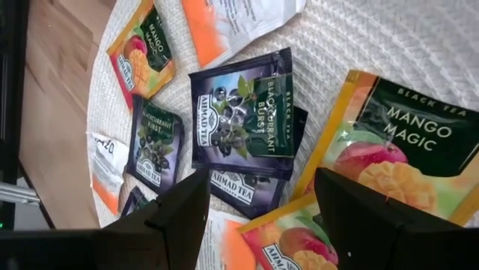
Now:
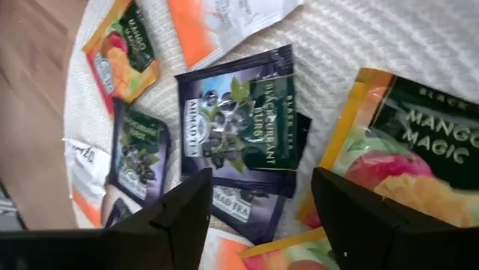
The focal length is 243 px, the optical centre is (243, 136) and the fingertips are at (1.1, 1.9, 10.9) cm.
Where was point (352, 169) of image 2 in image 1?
[341, 157]
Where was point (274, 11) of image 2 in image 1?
[276, 18]
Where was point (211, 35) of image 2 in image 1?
[221, 38]
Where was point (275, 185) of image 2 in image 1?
[275, 170]
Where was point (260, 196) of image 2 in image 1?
[262, 181]
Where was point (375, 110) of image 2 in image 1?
[361, 106]
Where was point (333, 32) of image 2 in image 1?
[326, 36]
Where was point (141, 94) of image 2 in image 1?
[158, 91]
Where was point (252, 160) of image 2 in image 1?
[255, 148]
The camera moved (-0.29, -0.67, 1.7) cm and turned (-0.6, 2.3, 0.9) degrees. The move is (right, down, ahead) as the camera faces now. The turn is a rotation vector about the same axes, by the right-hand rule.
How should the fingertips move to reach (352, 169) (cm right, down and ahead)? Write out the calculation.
Same point in image 1: (341, 157)
Lens distortion: small
Corrected for the turn = (341, 157) rotated by (0.6, -2.3, -0.9) degrees = (330, 153)
Parallax in x = 330 − 352 = -22 px
Pixels from centre = 330 − 243 = 87 px
Depth = (focal length × move right − pixels from centre × move ahead) / parallax = (243 × (-0.29) − 87 × 1.7) / (-22) = (-70.47 − 147.9) / (-22) = -218.37 / (-22) = 9.9 cm
Right of the camera = (x − centre x) × depth / focal length = (352 − 243) × 9.9 / 243 = 4.4 cm
Down from the camera = (y − centre y) × depth / focal length = (169 − 136) × 9.9 / 243 = 1.3 cm
From the fingertips = (right, down, depth) − fingertips = (4.4, 1.3, 9.9) − (1.1, 1.9, 10.9) = (3.3, -0.6, -1.0) cm
Is that point where the fingertips would close? maybe
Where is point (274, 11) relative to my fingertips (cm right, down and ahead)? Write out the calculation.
Same point in image 1: (276, 18)
Lens distortion: small
Corrected for the turn = (276, 18) rotated by (0.6, -2.3, -0.9) degrees = (264, 15)
Parallax in x = 264 − 274 = -10 px
Pixels from centre = 264 − 243 = 21 px
Depth = (focal length × move right − pixels from centre × move ahead) / parallax = (243 × (-0.29) − 21 × 1.7) / (-10) = (-70.47 − 35.7) / (-10) = -106.17 / (-10) = 10.6 cm
Right of the camera = (x − centre x) × depth / focal length = (274 − 243) × 10.6 / 243 = 1.4 cm
Down from the camera = (y − centre y) × depth / focal length = (11 − 136) × 10.6 / 243 = -5.5 cm
From the fingertips = (right, down, depth) − fingertips = (1.4, -5.5, 10.6) − (1.1, 1.9, 10.9) = (0.3, -7.4, -0.3) cm
Is that point where the fingertips would close? no
